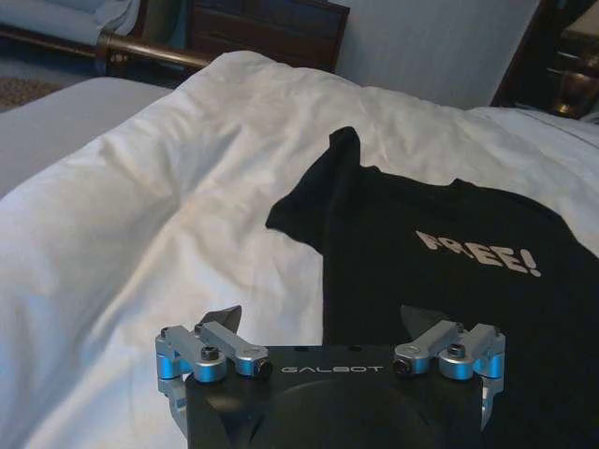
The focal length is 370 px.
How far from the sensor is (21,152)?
79.4 centimetres

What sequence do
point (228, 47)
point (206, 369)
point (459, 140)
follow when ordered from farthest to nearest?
point (228, 47), point (459, 140), point (206, 369)

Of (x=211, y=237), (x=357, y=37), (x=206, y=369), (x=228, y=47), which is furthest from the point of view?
(x=357, y=37)

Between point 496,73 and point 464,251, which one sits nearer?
point 464,251

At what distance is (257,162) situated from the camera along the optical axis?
1.951 ft

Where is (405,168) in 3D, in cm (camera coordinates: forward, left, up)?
(71.0, -20.4, 11.5)

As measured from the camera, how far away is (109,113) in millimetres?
1081

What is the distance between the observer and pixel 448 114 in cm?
137.1

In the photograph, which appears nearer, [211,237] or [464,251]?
[211,237]

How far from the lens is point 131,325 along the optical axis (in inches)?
11.56

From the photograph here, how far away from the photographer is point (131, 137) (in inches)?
19.81

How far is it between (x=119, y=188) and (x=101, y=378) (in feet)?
0.702

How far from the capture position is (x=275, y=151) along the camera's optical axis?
0.642 meters

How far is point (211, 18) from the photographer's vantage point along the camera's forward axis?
8.676 ft

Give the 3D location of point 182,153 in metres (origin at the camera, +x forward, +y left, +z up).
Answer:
(0.526, 0.168, 0.106)

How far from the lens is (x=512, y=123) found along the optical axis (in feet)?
4.426

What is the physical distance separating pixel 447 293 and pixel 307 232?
0.167 meters

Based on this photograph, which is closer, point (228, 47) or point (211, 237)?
point (211, 237)

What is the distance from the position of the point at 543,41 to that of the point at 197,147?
3.494 metres

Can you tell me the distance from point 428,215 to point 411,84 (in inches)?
125.65

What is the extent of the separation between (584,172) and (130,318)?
1142 mm

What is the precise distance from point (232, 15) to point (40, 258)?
9.312 ft

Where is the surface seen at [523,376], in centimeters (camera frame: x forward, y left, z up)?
(31.8, -19.5, -12.9)
